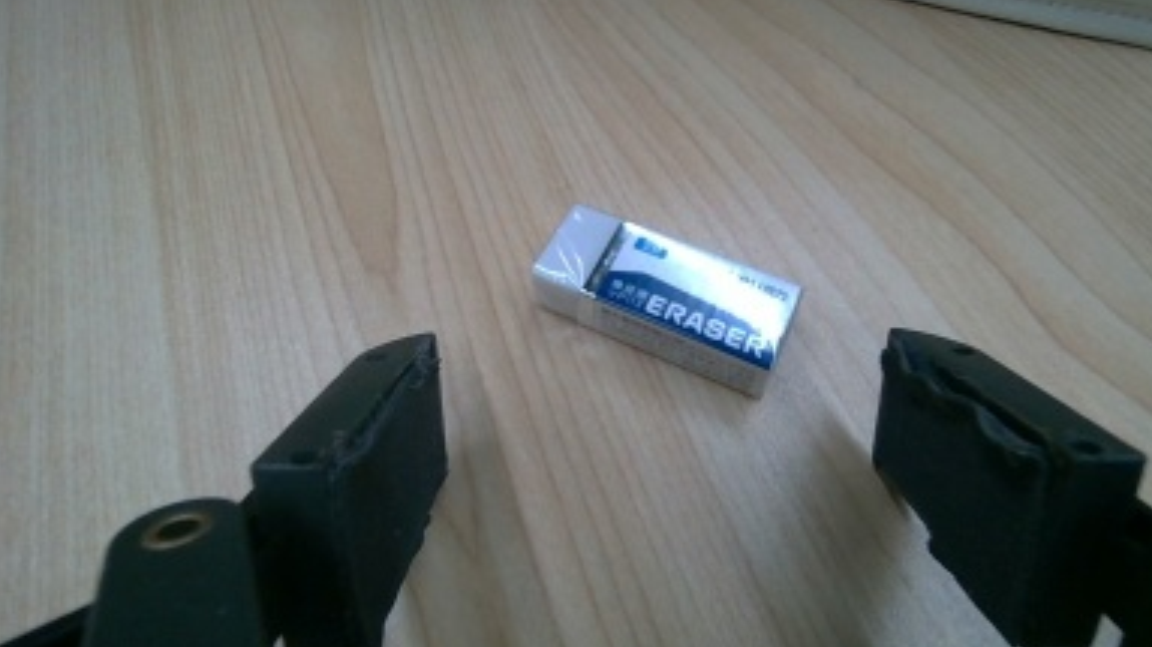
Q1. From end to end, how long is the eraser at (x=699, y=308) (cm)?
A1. Approximately 4.2 centimetres.

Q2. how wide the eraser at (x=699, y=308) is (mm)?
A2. 19 millimetres wide.

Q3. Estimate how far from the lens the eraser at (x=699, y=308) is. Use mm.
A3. Somewhere near 105 millimetres.

